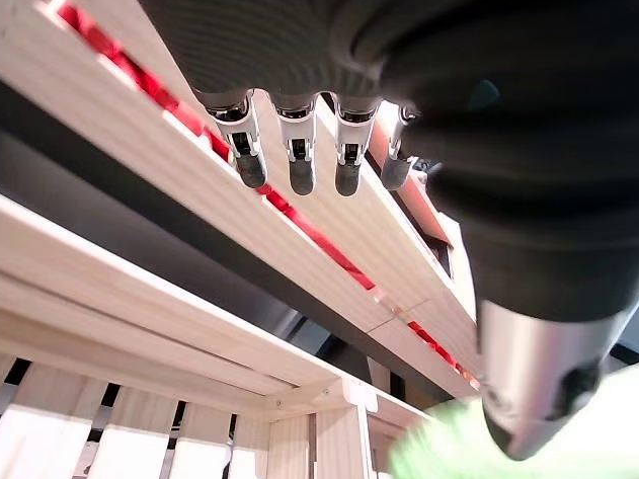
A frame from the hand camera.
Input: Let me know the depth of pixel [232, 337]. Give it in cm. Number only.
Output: 36.2
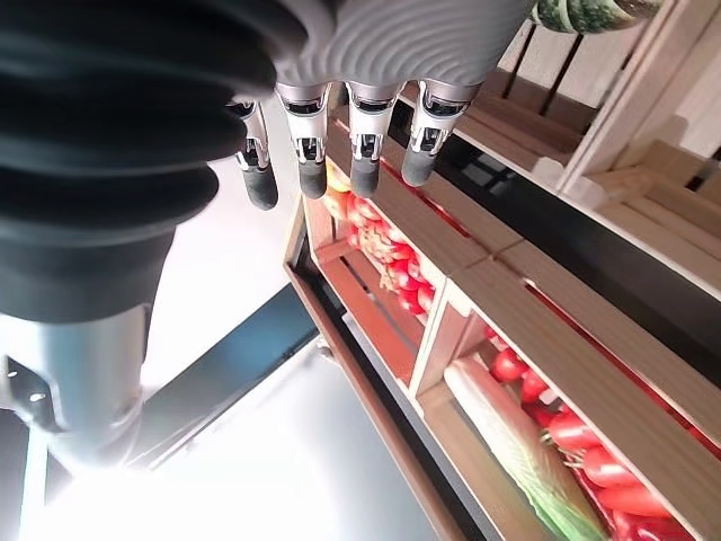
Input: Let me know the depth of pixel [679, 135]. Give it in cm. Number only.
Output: 41.0
